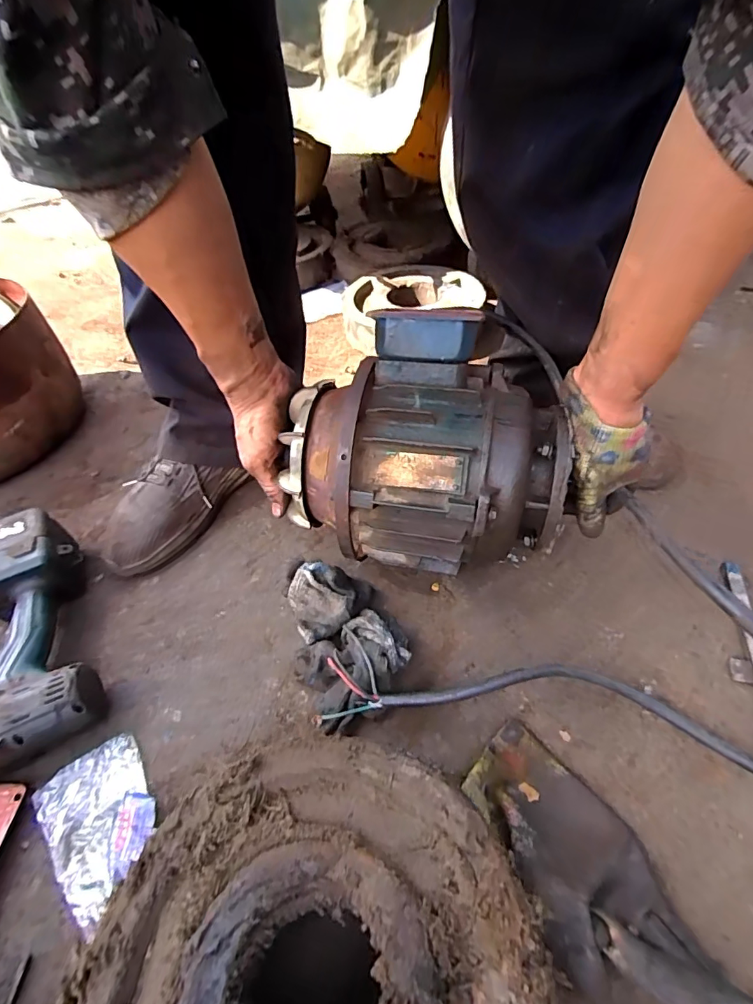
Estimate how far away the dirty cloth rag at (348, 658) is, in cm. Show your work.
Opposite edges: (289, 569), (354, 719)
True size ≈ 15.0 cm
Apparent size = √((354 - 289)² + (719 - 569)²) = 163 px
Focal length ≈ 470 px
Distance = focal length · true size / apparent size = 470 · 15.0 / 163 = 43.3 cm
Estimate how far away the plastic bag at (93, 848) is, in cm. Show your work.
Opposite edges: (131, 735), (86, 939)
True size ≈ 16.2 cm
Apparent size = √((131 - 86)² + (939 - 735)²) = 209 px
Distance = focal length · true size / apparent size = 470 · 16.2 / 209 = 36.4 cm
